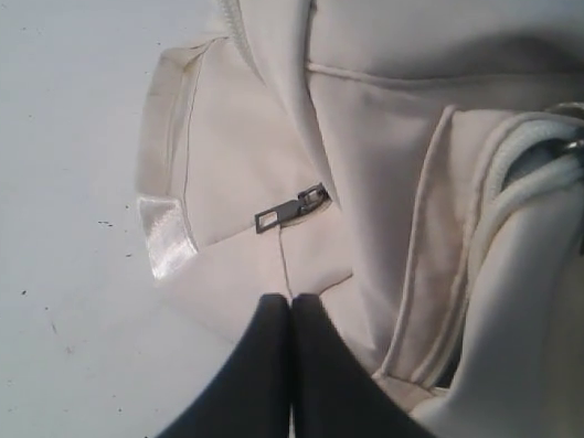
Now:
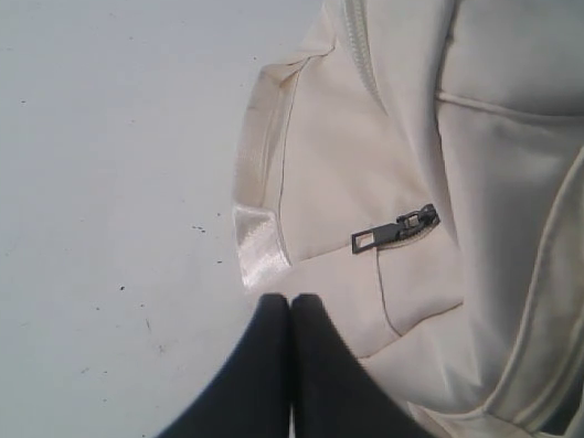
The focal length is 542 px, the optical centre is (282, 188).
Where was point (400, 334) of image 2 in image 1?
hidden
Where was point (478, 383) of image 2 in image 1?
[373, 347]
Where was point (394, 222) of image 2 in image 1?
[295, 198]
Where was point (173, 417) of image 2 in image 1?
[85, 419]
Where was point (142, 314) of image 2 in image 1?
[48, 317]
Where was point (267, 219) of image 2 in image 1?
[173, 206]
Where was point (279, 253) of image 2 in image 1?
[186, 240]
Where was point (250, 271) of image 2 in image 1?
[159, 262]
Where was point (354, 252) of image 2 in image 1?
[258, 231]
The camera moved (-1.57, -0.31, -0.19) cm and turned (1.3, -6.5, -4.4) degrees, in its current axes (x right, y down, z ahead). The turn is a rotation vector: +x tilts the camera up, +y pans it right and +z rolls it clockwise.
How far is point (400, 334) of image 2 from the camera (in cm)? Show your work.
Same point in image 1: hidden, so can't triangulate
Estimated depth ≈ 19.3 cm
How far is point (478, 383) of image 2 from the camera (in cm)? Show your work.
Same point in image 1: (373, 347)
Lens distortion: small
Without the rotation = (373, 347) rotated by (-1.3, 6.5, 4.4) degrees = (425, 374)
Parallax in x = 425 - 478 = -53 px
Pixels from centre = 425 - 282 = 143 px
Depth = (focal length * move right - pixels from centre * move ahead) / parallax = (542 * (-1.57) - 143 * (-0.19)) / (-53) = (-850.94 - (-27.17)) / (-53) = -823.77 / (-53) = 15.5 cm
